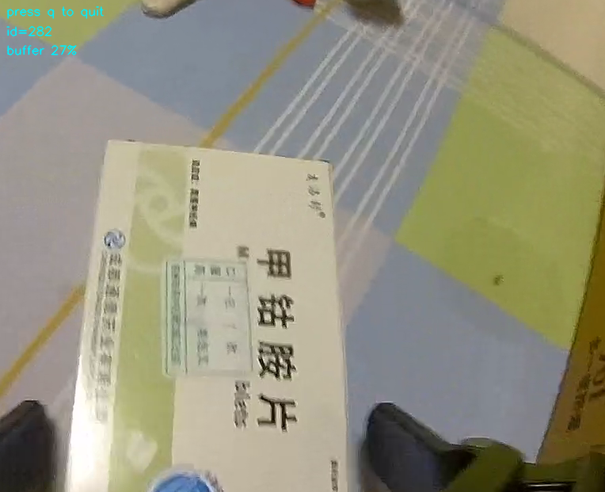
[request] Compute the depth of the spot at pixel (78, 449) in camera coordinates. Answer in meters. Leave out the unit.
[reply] 0.127
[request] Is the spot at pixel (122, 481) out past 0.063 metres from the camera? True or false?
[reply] true
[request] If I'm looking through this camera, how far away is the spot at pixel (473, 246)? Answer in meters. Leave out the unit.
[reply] 0.222
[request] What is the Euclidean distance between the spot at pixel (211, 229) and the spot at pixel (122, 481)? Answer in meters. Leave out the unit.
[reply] 0.073
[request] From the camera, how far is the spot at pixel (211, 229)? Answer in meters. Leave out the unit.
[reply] 0.166
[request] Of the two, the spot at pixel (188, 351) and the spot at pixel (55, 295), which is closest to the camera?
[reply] spot at pixel (188, 351)
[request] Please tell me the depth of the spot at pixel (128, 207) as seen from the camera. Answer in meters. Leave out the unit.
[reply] 0.163
